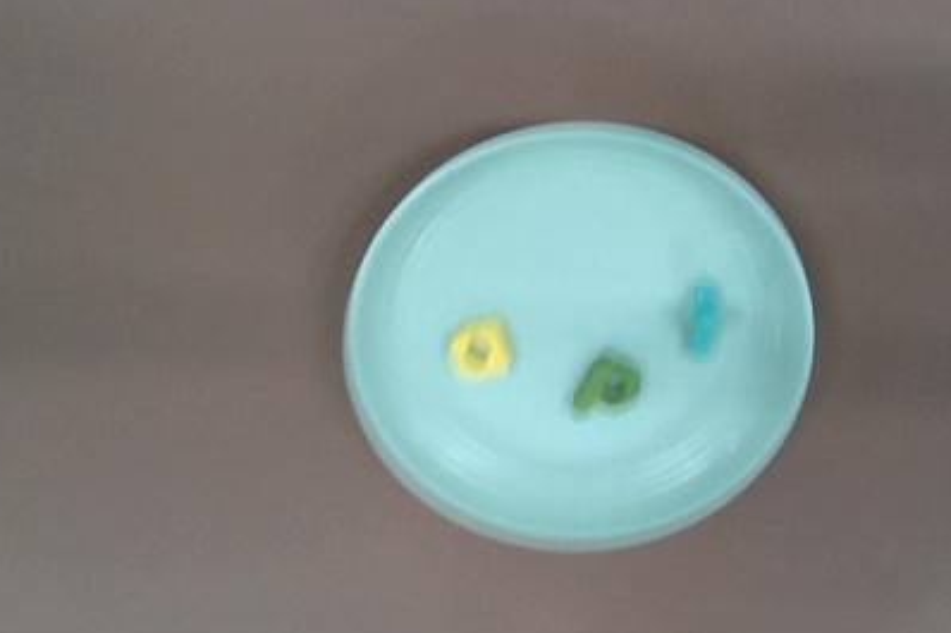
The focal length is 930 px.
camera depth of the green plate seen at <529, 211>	0.383 m
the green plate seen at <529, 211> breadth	0.200 m
